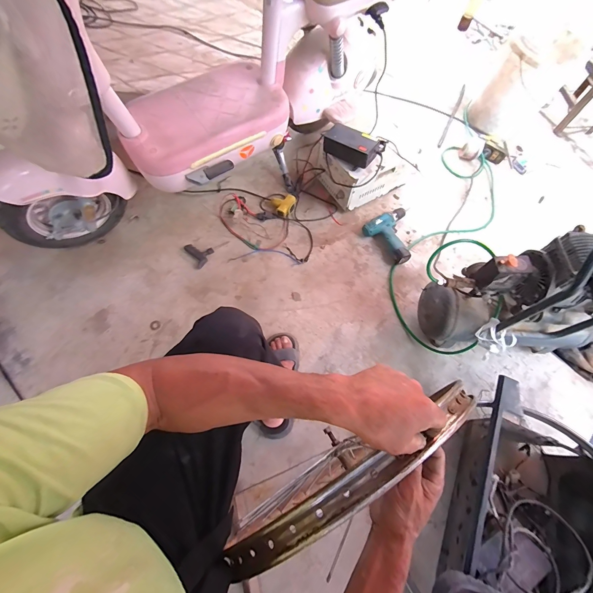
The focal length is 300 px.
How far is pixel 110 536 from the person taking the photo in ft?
0.881

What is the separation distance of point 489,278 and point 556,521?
2.025 ft

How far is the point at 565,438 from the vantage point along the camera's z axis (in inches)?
32.12

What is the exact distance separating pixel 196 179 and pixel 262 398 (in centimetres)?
83.3

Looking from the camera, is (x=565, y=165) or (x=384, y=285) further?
(x=565, y=165)

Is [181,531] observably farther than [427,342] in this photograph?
No

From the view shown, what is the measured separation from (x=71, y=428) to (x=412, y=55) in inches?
88.92

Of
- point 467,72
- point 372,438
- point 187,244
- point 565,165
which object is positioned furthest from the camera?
point 467,72

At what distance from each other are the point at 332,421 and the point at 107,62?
1647 millimetres

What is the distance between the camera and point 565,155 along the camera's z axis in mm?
1543

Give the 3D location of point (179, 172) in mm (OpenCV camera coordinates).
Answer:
(-352, -372, 891)

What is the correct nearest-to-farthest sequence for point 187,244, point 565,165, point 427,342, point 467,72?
point 427,342 < point 187,244 < point 565,165 < point 467,72

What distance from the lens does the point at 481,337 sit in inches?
30.86

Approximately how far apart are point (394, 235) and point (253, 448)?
0.826m

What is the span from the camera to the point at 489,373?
91.5cm

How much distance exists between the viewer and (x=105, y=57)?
1.234m

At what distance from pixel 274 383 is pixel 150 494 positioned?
0.699 feet

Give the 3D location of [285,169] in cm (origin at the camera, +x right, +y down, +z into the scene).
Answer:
(-4.3, -50.8, 118.7)

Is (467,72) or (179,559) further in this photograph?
(467,72)

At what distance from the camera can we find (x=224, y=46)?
5.300ft

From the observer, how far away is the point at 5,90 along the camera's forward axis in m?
0.514

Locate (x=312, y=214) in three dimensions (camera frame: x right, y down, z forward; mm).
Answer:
(62, -317, 1140)

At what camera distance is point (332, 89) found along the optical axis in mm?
1084
